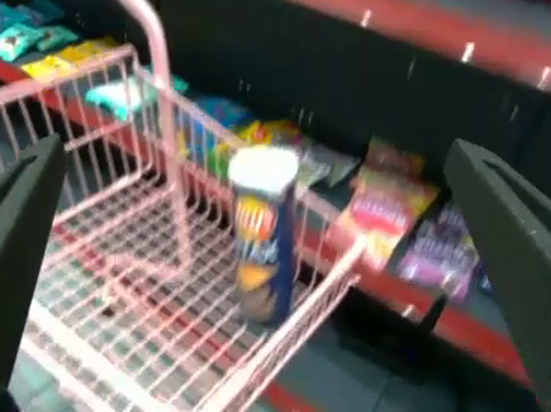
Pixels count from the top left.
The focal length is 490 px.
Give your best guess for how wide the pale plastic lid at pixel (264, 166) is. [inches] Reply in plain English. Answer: Width-wise, the pale plastic lid at pixel (264, 166) comes in at 2.6 in.
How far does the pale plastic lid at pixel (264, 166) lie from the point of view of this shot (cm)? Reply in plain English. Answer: Along the camera's viewing axis, the pale plastic lid at pixel (264, 166) is 47.5 cm out.
